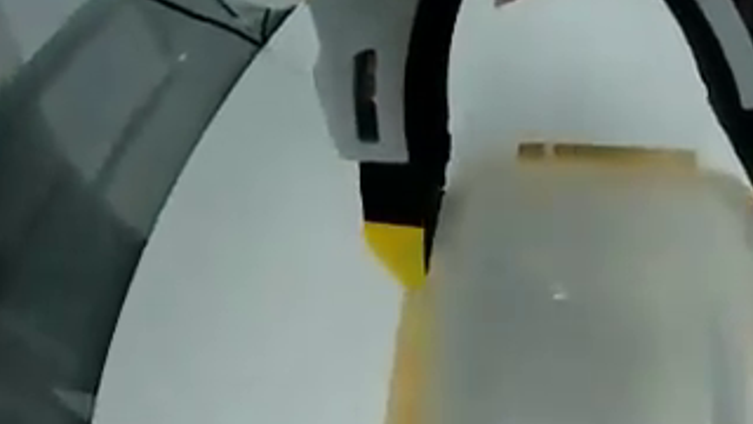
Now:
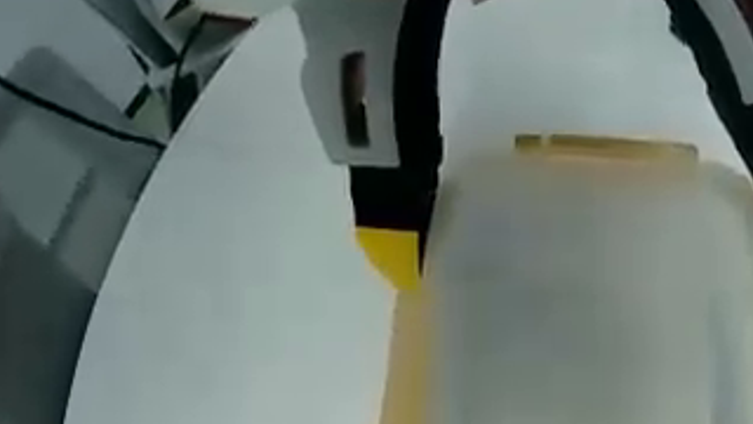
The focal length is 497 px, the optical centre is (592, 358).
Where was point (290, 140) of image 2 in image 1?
hidden
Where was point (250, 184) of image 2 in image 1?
hidden
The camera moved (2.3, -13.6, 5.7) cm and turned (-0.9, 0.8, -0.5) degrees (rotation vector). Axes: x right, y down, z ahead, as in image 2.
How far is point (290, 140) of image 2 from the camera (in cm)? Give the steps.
In image 1: hidden, so can't triangulate
Depth ≈ 24.8 cm
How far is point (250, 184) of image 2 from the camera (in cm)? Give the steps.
In image 1: hidden, so can't triangulate
Depth ≈ 23.3 cm
